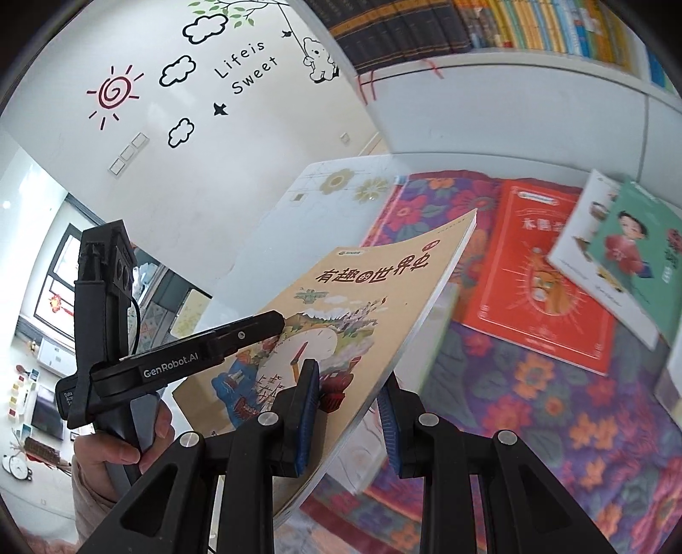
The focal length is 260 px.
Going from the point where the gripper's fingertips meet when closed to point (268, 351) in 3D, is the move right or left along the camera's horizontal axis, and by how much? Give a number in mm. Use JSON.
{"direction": "left", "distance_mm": 52}

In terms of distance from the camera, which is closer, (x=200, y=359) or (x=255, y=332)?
(x=200, y=359)

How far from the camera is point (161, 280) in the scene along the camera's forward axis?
4.175 ft

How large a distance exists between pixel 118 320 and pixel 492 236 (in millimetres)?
357

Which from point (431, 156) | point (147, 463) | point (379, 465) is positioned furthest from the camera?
point (431, 156)

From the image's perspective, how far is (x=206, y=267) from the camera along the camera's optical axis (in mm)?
1333

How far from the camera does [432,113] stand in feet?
1.118

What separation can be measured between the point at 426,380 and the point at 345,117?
206.7 cm

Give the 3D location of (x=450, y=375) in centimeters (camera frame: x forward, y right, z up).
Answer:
(22.7, 10.1, -7.0)

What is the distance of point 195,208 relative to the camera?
1.179 meters

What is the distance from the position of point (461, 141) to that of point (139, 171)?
1375 mm

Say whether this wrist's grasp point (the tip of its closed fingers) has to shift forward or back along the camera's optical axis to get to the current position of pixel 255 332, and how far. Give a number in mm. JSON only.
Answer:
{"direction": "forward", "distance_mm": 43}

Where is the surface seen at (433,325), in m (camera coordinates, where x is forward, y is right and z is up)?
(0.254, 0.090, -0.024)

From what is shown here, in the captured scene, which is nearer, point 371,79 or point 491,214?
point 491,214

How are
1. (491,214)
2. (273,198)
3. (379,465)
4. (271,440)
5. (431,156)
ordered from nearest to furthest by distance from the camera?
(271,440) < (379,465) < (491,214) < (431,156) < (273,198)

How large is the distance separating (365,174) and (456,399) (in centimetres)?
45.2

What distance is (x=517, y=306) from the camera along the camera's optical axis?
0.219 metres

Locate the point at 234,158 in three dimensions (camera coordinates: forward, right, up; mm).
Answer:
(1233, -618, 807)

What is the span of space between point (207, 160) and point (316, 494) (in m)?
1.500

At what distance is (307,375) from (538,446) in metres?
0.211

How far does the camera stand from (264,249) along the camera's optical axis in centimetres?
54.0

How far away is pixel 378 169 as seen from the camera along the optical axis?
1.568 ft

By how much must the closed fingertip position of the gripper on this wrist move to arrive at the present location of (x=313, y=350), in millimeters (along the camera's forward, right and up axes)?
(15, -18, 9)

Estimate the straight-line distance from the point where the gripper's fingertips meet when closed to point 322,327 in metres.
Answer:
0.037

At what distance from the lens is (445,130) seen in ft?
1.187

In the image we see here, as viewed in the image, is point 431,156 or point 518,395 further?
point 431,156

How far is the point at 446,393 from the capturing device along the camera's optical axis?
0.221m
